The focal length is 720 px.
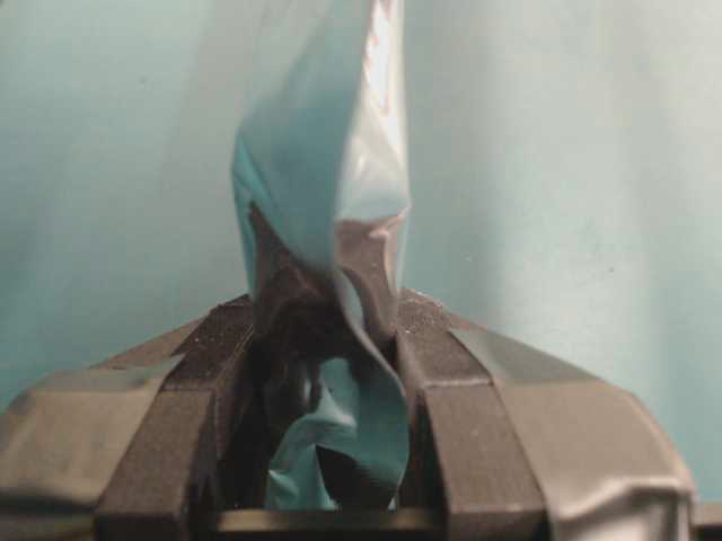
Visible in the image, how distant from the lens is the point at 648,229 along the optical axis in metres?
0.18

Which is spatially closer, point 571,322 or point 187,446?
point 187,446

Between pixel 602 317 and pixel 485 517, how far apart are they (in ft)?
0.39

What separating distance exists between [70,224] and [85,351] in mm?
32

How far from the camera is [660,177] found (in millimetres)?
194

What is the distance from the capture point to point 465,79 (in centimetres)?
20.7

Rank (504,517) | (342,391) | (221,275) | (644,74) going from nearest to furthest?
(504,517) → (342,391) → (221,275) → (644,74)

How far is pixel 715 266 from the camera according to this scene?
18.0 cm

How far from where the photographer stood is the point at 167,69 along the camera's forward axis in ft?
0.64

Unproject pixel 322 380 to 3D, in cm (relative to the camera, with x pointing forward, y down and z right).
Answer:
(12.6, 2.0, -0.5)

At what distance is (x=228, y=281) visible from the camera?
6.52 inches

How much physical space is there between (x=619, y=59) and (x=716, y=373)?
101mm

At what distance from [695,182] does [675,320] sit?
0.04m

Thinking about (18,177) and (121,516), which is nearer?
(121,516)

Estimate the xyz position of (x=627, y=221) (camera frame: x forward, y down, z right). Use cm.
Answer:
(18.6, -1.1, 7.3)

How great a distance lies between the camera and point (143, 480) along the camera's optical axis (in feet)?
0.24

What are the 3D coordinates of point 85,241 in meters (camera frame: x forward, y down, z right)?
(0.164, -0.005, -0.060)

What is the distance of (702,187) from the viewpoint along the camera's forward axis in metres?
0.19

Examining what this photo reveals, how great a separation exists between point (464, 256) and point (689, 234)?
60mm

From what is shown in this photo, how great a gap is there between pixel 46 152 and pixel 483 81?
4.72 inches

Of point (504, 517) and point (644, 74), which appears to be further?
point (644, 74)

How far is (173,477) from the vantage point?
2.90 inches

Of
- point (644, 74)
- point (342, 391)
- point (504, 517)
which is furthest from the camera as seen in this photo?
point (644, 74)
